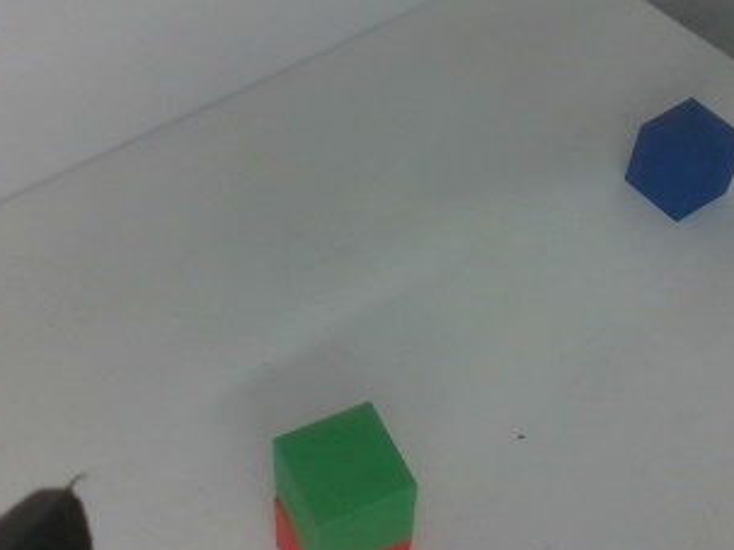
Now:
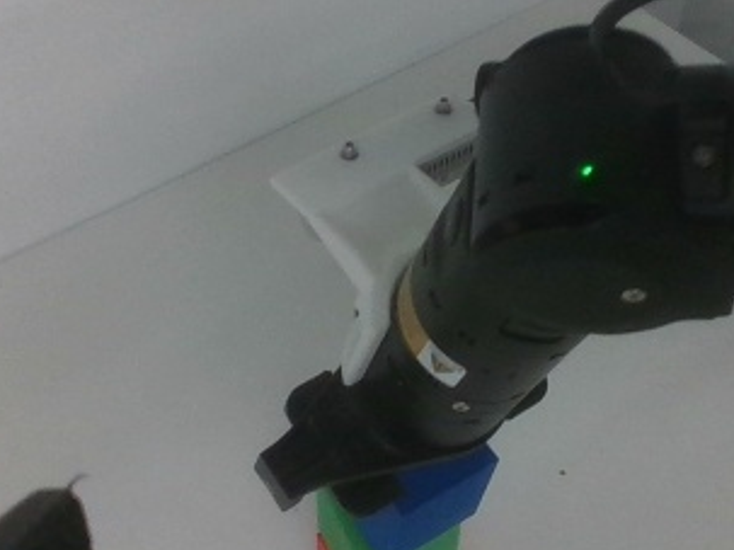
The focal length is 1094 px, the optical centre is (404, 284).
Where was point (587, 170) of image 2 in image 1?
moved
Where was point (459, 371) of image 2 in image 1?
moved
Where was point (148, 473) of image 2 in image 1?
[106, 436]
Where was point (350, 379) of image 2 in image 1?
moved
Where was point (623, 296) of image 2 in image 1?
moved
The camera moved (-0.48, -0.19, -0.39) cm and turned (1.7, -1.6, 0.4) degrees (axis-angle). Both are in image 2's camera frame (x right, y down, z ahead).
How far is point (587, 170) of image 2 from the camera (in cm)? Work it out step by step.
In image 1: it moved, so can't triangulate
Depth ≈ 25.5 cm
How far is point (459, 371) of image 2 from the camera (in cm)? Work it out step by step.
In image 1: it moved, so can't triangulate
Depth ≈ 34.2 cm
